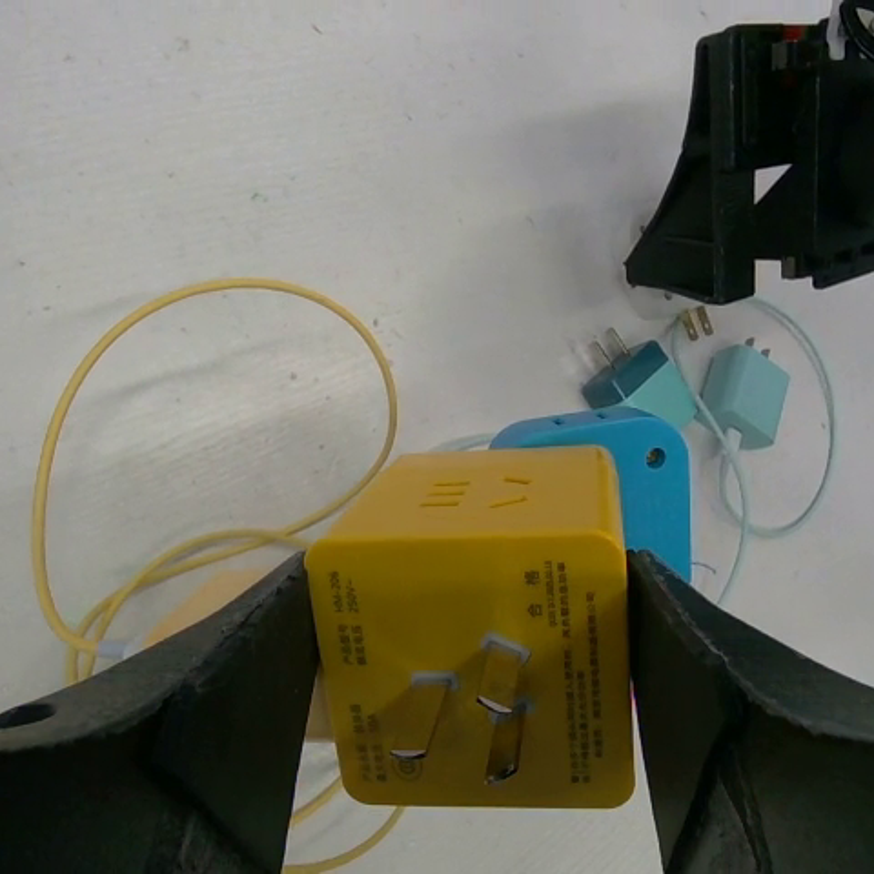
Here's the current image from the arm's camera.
Okay, so there's the yellow plug @ [474, 630]. Is the blue socket @ [647, 477] farther from the camera than that, or closer? Answer: farther
Looking at this image, is the yellow plug @ [474, 630] too wide for a gripper whose fingers open to 1 in? Answer yes or no. Answer: yes
Which way, left or right, should the yellow plug @ [474, 630] be dragged across the image to reach the blue socket @ [647, 477]? Answer: right
Say whether the blue socket @ [647, 477] appears up or down from the yellow plug @ [474, 630] in the image. Answer: up
